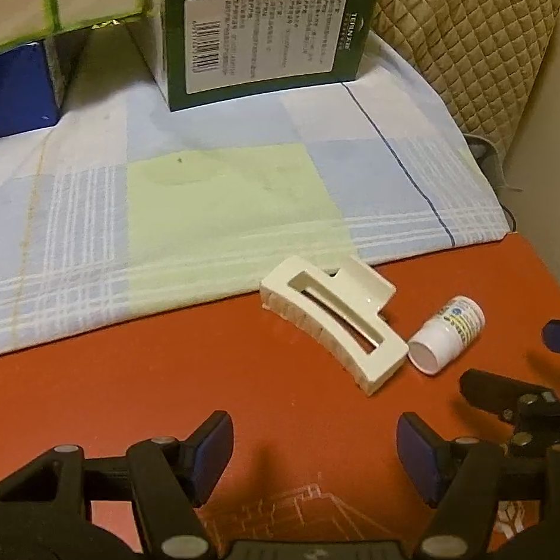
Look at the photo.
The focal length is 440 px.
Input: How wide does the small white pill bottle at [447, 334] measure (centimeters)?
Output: 2.8 cm
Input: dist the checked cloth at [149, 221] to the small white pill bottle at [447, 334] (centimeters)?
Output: 20.6 cm
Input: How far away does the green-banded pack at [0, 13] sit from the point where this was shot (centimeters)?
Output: 21.8 cm
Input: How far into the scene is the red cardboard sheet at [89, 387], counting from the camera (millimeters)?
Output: 219 mm
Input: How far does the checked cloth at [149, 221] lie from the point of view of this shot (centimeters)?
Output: 28.3 cm
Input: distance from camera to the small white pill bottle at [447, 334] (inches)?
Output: 9.5 in
